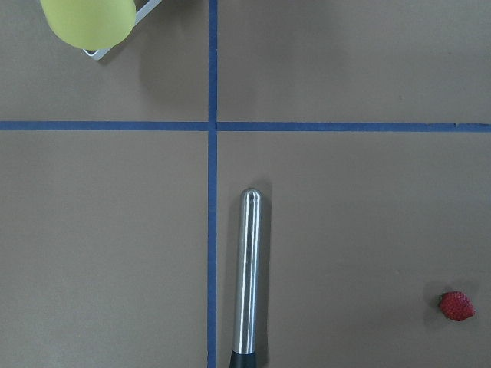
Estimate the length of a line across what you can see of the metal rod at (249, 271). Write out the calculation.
Physical size ≈ 2.2 cm
Edge pixels: (237, 270), (258, 272)
Apparent size = √((258 - 237)² + (272 - 270)²) = 21 px
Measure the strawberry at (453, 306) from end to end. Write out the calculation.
Physical size ≈ 2.9 cm
Edge pixels: (442, 312), (468, 299)
Apparent size = √((468 - 442)² + (312 - 299)²) = 29 px
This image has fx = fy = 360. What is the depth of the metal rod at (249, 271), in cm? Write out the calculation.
Depth = focal length · physical size / apparent size = 360 · 2.2 / 21 = 37.7 cm
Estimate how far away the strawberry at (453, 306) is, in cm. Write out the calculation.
Depth = focal length · physical size / apparent size = 360 · 2.9 / 29 = 36.0 cm
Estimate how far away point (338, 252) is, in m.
0.392
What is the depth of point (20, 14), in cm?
39.0
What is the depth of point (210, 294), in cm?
39.4
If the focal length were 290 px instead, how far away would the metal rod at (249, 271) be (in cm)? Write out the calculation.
Depth = focal length · physical size / apparent size = 290 · 2.2 / 21 = 30.4 cm
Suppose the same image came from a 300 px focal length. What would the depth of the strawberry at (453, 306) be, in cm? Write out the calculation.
Depth = focal length · physical size / apparent size = 300 · 2.9 / 29 = 30.0 cm
